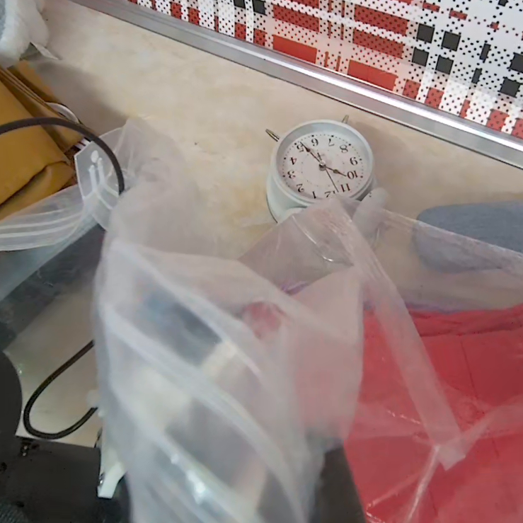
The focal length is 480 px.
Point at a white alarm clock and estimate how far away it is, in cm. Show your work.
Pixel: (323, 165)
Edge pixels: (267, 178), (372, 152)
Size in the image = √((372 - 267)² + (178 - 152)²) = 108 px
Real size ≈ 11.1 cm
Depth = focal length × real size / size in the image = 480 × 11.1 / 108 = 49.3 cm
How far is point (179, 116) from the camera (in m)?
0.59
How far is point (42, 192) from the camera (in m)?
0.41
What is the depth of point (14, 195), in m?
0.41
